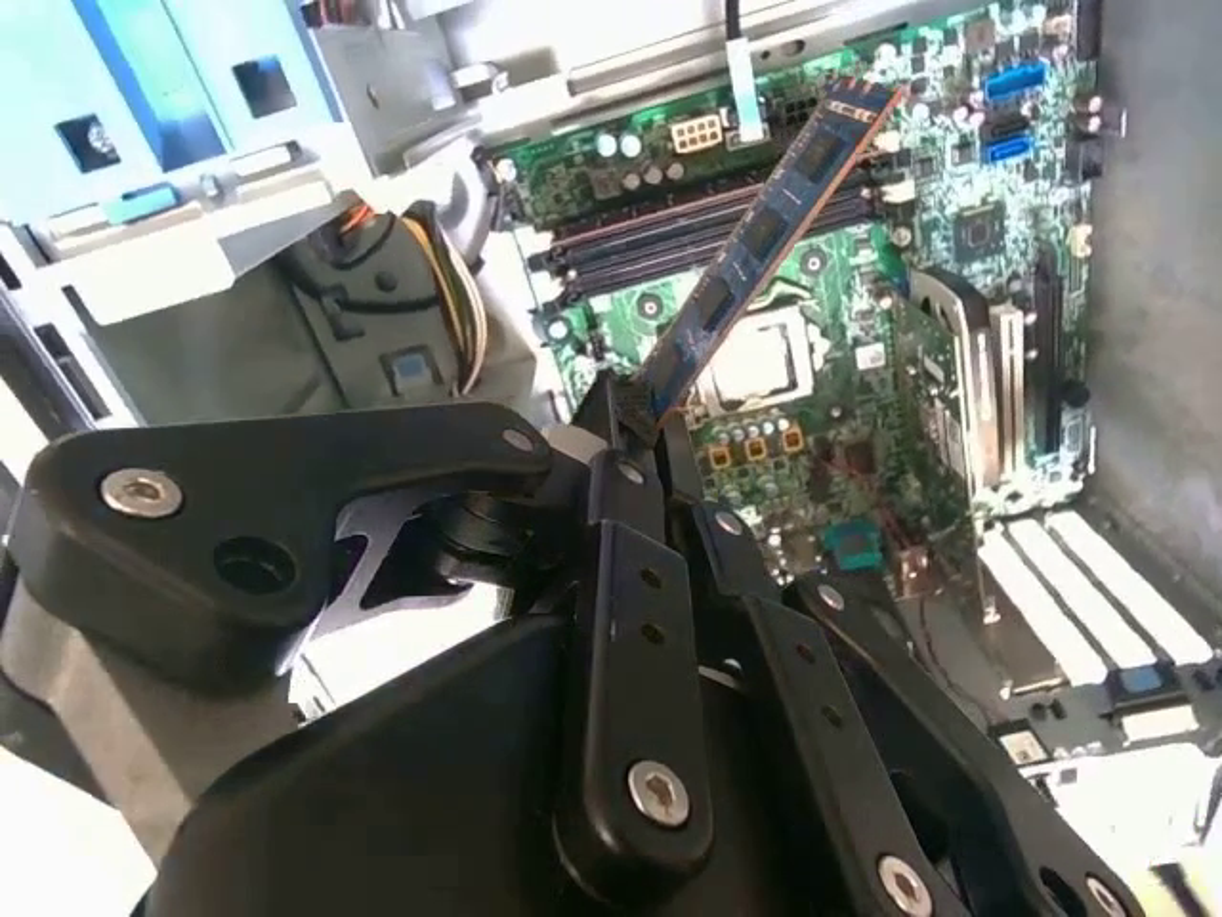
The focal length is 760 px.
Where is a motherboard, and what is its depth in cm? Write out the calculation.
Pixel: (892, 402)
Opposite edges: (790, 65), (931, 585)
Span in pixels = sqrt((931 - 790)**2 + (585 - 65)**2) = 539 px
True span ~ 25.4 cm
Depth = focal length * true span / span in pixels = 760 * 25.4 / 539 = 35.8 cm
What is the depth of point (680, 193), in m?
0.31
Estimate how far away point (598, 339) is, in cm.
34.8
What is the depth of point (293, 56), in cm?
15.9
